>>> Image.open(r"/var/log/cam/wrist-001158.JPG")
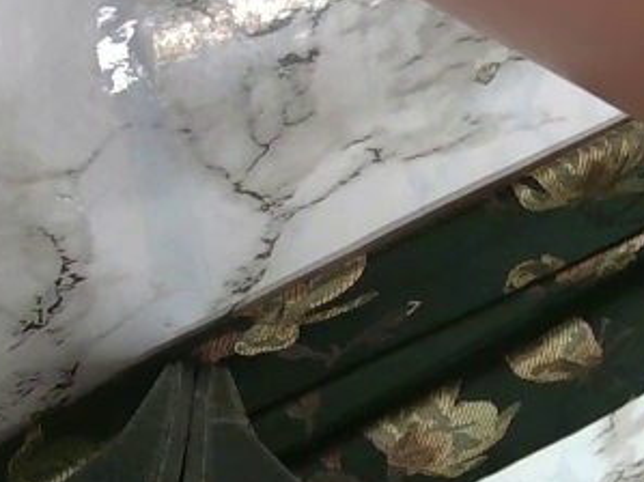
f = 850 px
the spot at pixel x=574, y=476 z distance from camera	22.5 cm
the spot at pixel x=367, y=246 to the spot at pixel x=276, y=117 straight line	3.3 cm
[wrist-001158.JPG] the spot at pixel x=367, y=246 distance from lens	15.7 cm
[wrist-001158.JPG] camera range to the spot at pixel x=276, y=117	13.6 cm
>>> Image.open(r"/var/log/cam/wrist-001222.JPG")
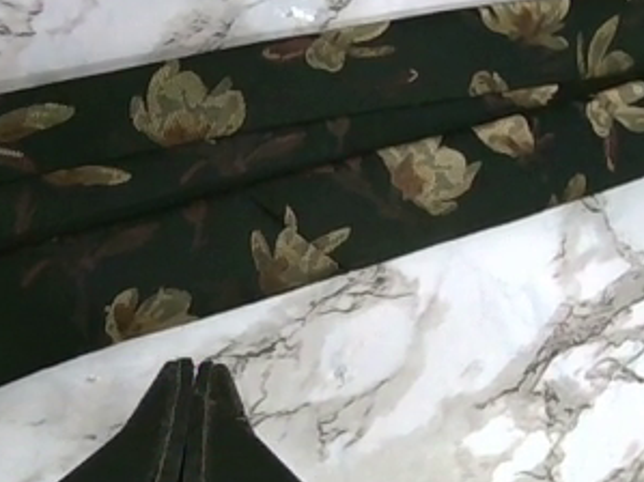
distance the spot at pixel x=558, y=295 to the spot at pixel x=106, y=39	17.8 cm
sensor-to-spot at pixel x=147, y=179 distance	20.5 cm
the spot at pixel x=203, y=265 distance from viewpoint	20.9 cm
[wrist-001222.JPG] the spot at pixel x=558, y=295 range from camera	29.7 cm
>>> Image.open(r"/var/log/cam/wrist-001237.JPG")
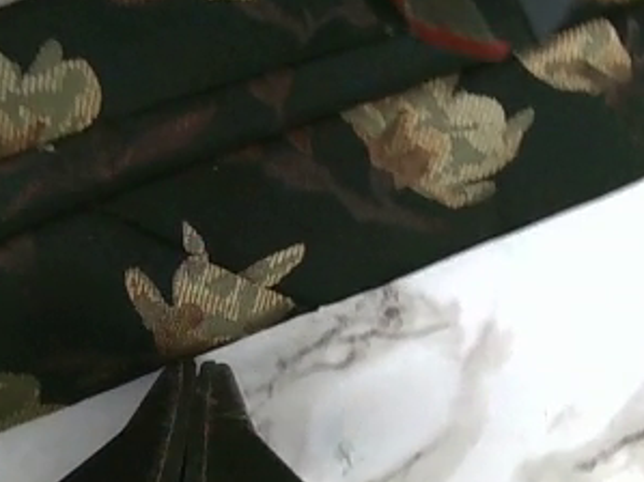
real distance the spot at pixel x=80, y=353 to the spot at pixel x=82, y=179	2.8 cm
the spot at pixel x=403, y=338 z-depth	16.7 cm
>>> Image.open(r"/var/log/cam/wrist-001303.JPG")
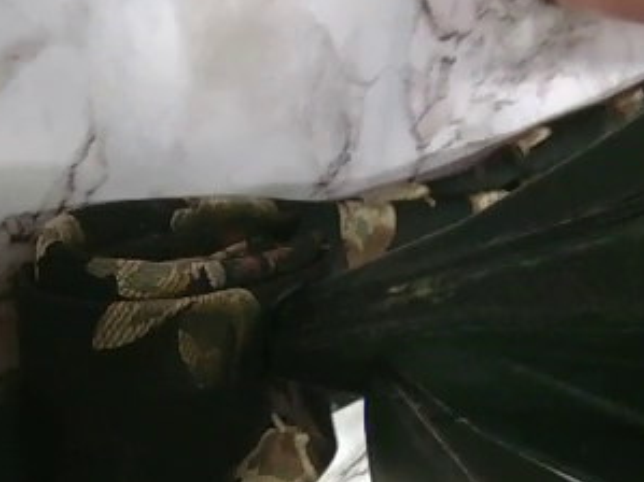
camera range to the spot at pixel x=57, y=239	13.8 cm
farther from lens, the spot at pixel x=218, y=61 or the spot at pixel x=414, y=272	the spot at pixel x=218, y=61
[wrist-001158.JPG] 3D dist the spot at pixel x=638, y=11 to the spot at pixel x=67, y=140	8.2 cm
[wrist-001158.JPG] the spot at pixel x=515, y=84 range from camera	15.6 cm
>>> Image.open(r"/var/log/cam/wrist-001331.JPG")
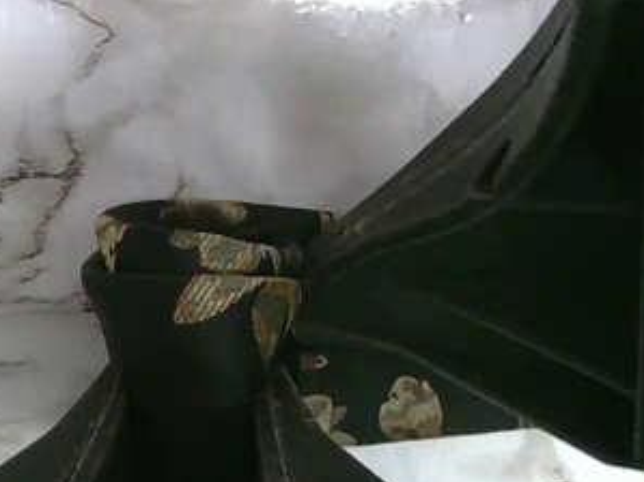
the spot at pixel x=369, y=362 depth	19.1 cm
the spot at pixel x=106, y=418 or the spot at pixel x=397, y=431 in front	the spot at pixel x=106, y=418
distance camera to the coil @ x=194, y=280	11.8 cm
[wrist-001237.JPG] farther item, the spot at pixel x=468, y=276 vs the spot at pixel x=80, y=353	the spot at pixel x=468, y=276
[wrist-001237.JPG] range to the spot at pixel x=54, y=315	13.2 cm
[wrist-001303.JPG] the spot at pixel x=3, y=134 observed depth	13.3 cm
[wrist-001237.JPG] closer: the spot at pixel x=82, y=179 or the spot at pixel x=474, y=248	the spot at pixel x=82, y=179
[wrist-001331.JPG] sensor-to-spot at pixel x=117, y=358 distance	12.5 cm
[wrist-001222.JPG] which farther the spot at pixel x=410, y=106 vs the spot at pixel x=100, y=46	the spot at pixel x=410, y=106
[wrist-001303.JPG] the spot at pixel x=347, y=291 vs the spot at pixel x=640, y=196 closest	the spot at pixel x=640, y=196
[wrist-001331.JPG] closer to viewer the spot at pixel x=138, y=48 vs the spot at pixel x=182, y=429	the spot at pixel x=182, y=429
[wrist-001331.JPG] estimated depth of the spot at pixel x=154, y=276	12.0 cm
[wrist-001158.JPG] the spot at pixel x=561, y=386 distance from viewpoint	18.5 cm
